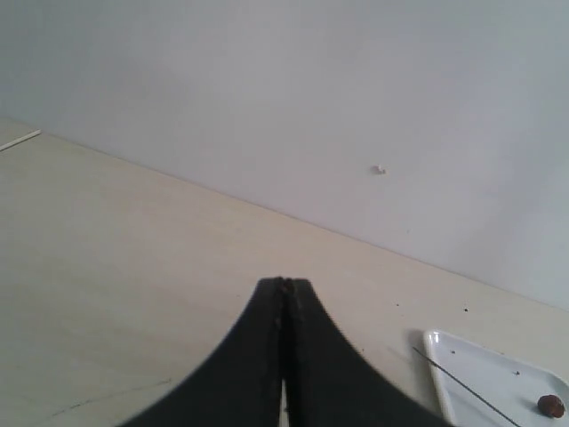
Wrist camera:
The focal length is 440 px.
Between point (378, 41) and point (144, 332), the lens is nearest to point (144, 332).
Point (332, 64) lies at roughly 611 millimetres from the camera.
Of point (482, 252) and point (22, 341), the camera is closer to point (22, 341).
